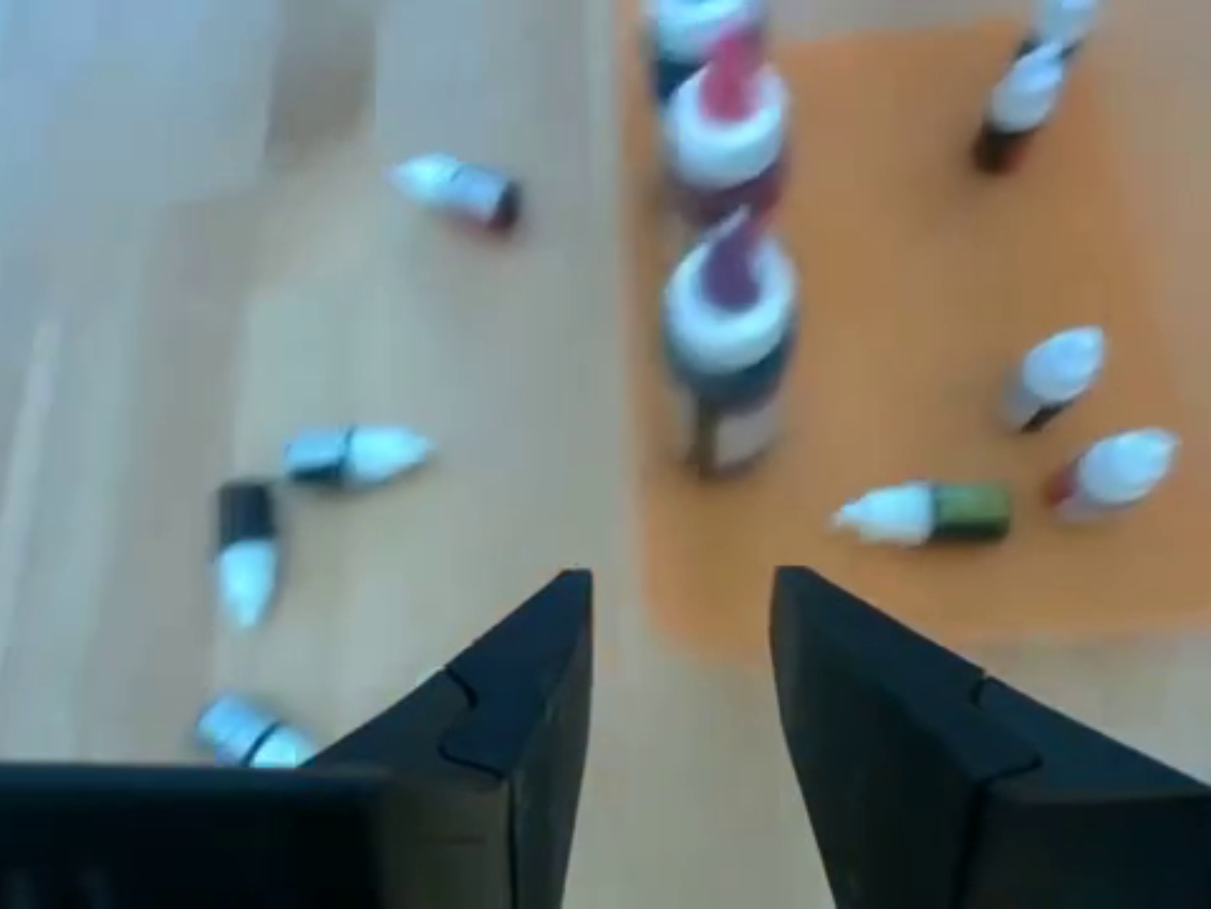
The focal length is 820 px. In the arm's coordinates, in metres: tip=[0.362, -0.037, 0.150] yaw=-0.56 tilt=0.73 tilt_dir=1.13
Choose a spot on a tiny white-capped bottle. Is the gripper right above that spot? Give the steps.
Tiny white-capped bottle: at (1063, 364)
Going straight down, the gripper lands at: (674, 707)
Gap right in the image ≈ 0.115 m
Gap up in the image ≈ 0.088 m
Image right, in the arm's axes = (cos(yaw), sin(yaw)) = (cos(-0.56), sin(-0.56)) = (0.847, -0.531)
Image up, in the arm's axes = (-sin(yaw), cos(yaw)) = (0.531, 0.847)
Move = gap right × image right + gap up × image up = 0.115 × (0.847, -0.531) + 0.088 × (0.531, 0.847) = (0.144, 0.013) m
Target = tip + move = (0.362, -0.037) + (0.144, 0.013) = (0.506, -0.024) m
Distance to move = √(0.144² + 0.013²) = 0.145 m
Lined up (within 0.02 m)? 0.145 ≥ 0.02, so no
